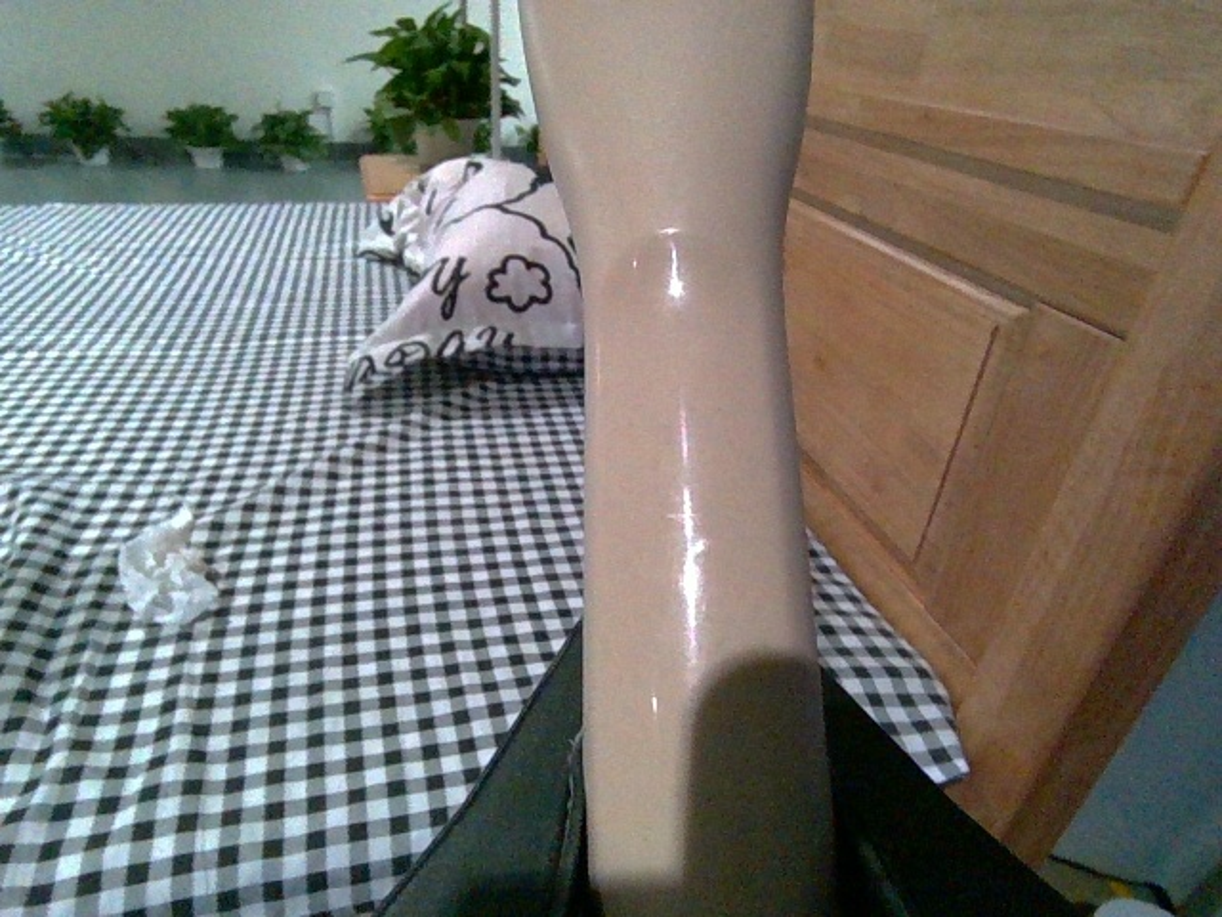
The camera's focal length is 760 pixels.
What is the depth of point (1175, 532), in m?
0.335
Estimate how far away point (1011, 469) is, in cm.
44.7
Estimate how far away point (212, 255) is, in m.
1.092
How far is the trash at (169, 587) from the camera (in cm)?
54.0
